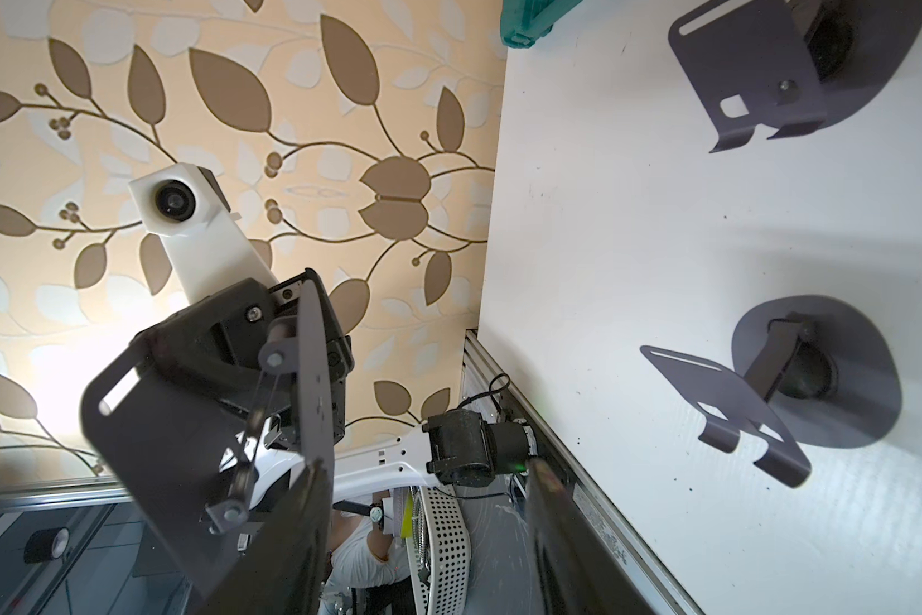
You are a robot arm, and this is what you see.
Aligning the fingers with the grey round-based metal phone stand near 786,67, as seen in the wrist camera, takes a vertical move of 9.0 centimeters up.
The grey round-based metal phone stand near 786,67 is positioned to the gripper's right.
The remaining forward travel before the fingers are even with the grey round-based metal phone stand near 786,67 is 16.1 centimeters.
